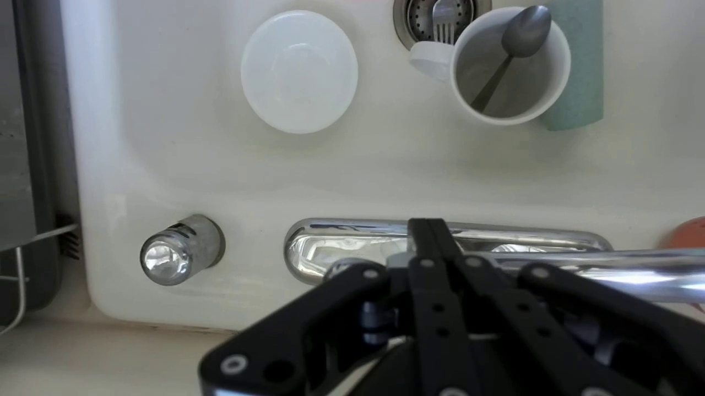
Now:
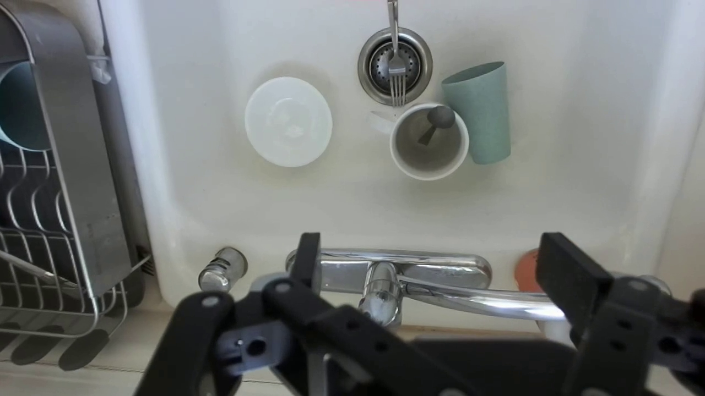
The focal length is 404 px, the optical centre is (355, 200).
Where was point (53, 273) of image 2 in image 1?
out of view
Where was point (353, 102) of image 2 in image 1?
[385, 55]
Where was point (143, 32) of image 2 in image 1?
out of view
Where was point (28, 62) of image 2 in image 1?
out of view
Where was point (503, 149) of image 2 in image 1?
[596, 107]
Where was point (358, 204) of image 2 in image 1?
[387, 189]
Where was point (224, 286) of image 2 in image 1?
[183, 265]
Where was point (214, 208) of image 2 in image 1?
[185, 164]
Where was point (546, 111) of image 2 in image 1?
[646, 66]
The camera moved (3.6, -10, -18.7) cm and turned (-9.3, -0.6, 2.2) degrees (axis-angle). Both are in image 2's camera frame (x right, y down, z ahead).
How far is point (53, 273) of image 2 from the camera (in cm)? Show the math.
Same point in image 1: out of view, so can't triangulate
Depth ≈ 51.2 cm
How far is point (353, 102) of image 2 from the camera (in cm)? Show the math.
Same point in image 1: (385, 55)
Lens distortion: small
With the camera's turn undone = (385, 55) rotated by (9.3, 0.6, -2.2) degrees = (384, -26)
Parallax in y = -26 - 102 = -128 px
Pixels from centre = -26 - 200 = -226 px
Depth = (focal length * move down - pixels from centre * move ahead) / parallax = (404 * (-10) - (-226) * (-18.7)) / (-128) = (-4040 - 4226.2) / (-128) = -8266.2 / (-128) = 64.6 cm
